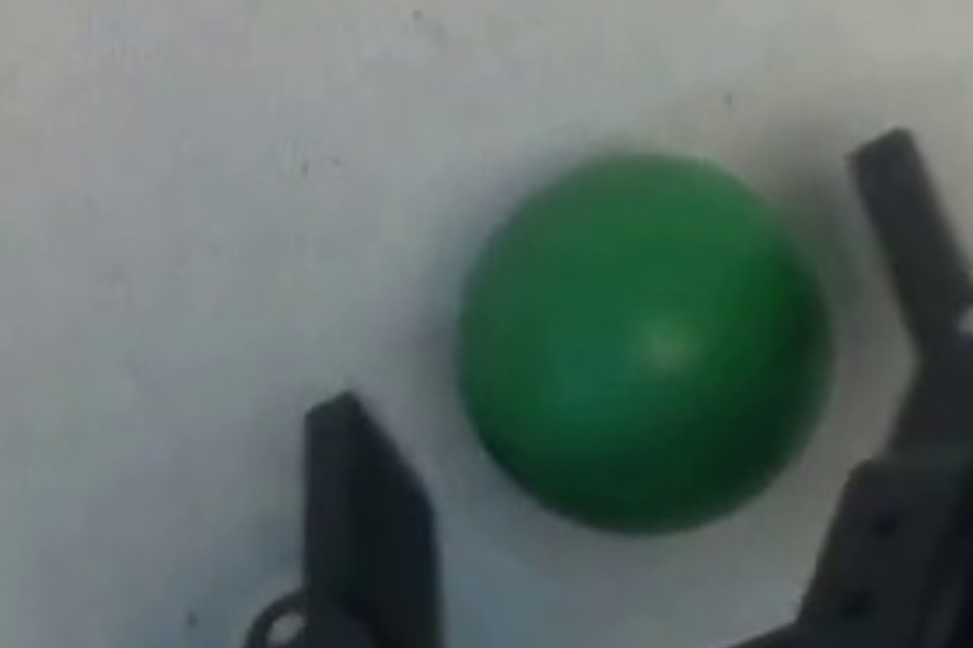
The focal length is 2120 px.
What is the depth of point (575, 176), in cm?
24.3
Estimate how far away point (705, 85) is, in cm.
25.5
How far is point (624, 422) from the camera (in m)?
0.234
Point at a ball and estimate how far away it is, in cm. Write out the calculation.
Pixel: (638, 334)
Endpoints: (511, 476), (775, 211)
Size in pixels = √((775 − 511)² + (476 − 211)²) = 374 px
True size ≈ 4.2 cm
Depth = focal length × true size ÷ size in pixels = 2120 × 4.2 ÷ 374 = 23.8 cm
